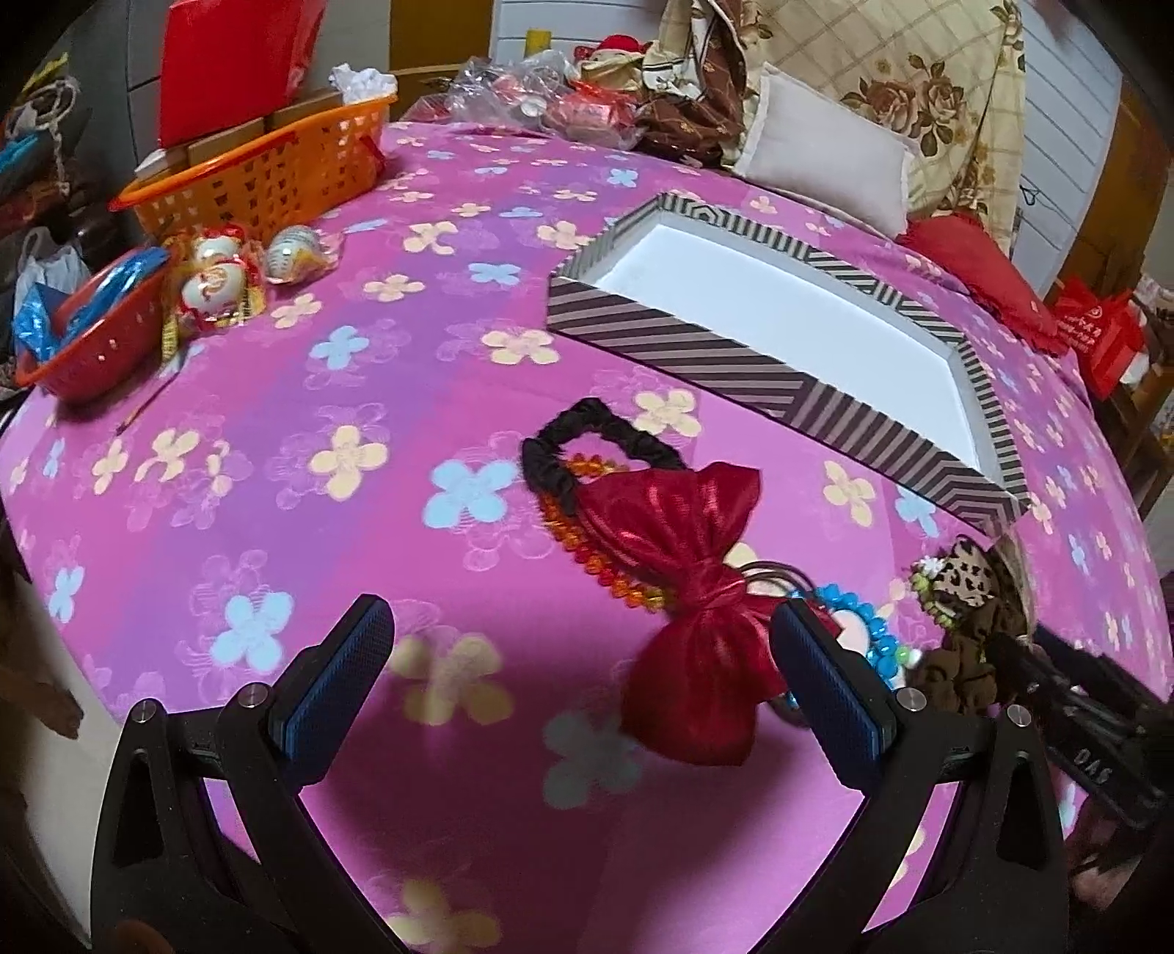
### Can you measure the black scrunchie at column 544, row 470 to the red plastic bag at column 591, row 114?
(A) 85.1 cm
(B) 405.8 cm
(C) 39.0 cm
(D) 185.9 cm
A

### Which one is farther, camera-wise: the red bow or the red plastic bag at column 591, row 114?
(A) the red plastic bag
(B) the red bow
A

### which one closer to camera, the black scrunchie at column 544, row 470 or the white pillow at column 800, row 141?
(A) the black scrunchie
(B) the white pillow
A

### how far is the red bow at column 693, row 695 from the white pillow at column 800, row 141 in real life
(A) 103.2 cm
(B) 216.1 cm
A

